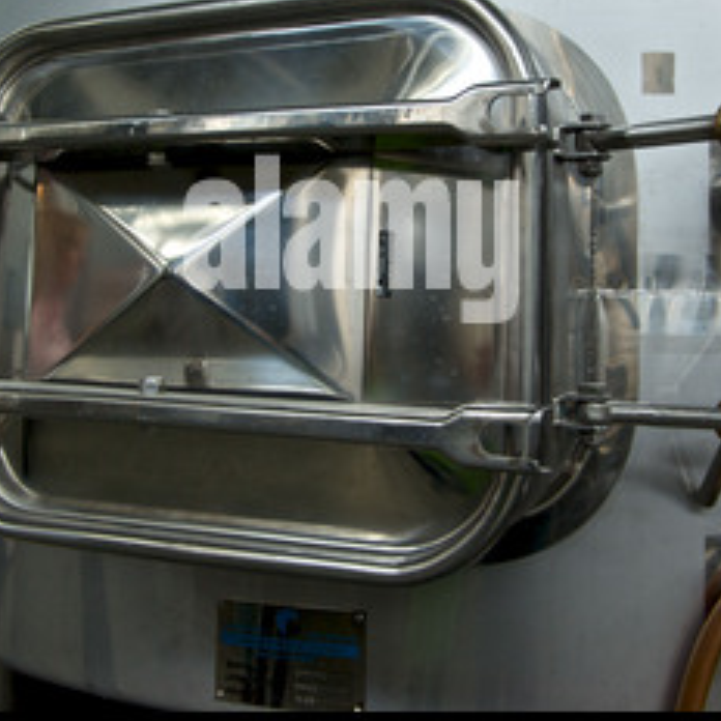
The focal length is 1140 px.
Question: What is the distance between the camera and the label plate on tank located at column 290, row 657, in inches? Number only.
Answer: 37.3

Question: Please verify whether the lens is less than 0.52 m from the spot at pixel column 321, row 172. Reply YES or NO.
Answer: NO

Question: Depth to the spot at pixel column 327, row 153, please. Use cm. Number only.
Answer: 91.6

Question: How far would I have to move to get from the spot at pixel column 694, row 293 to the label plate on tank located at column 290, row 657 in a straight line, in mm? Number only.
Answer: 444

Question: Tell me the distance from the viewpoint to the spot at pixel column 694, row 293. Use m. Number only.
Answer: 0.909

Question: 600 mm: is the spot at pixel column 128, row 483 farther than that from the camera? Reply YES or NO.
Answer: YES

